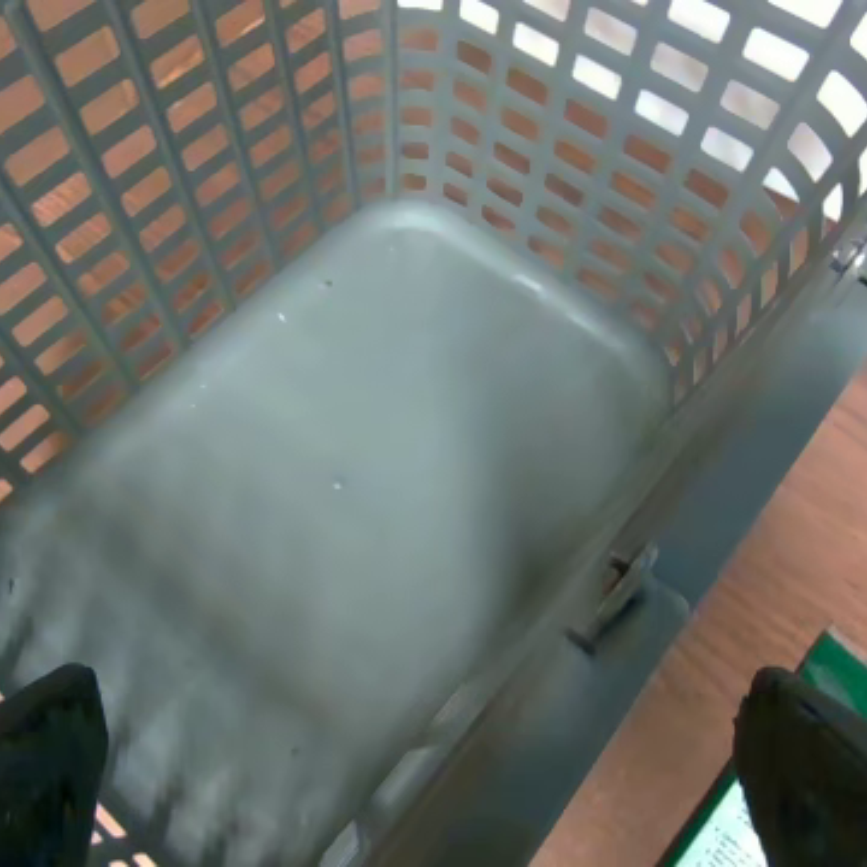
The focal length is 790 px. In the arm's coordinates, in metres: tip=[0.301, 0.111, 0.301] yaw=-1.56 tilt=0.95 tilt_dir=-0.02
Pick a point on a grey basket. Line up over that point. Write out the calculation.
Grey basket: at (482, 251)
Where the gripper would land: (389, 818)
Offset right in the image: about 0.051 m
Offset up in the image: about 0.319 m
Image right, in the arm's axes = (cos(yaw), sin(yaw)) = (cos(-1.56), sin(-1.56)) = (0.011, -1.000)
Image up, in the arm's axes = (-sin(yaw), cos(yaw)) = (1.000, 0.011)
Move = offset right * image right + offset up * image up = 0.051 * (0.011, -1.000) + 0.319 * (1.000, 0.011) = (0.320, -0.047) m
Goal = tip + move = (0.301, 0.111) + (0.320, -0.047) = (0.621, 0.064) m
Length of the move = sqrt(0.320^2 + (-0.047)^2) = 0.323 m
Lined up before the move (within 0.02 m)? 0.323 >= 0.02, so no
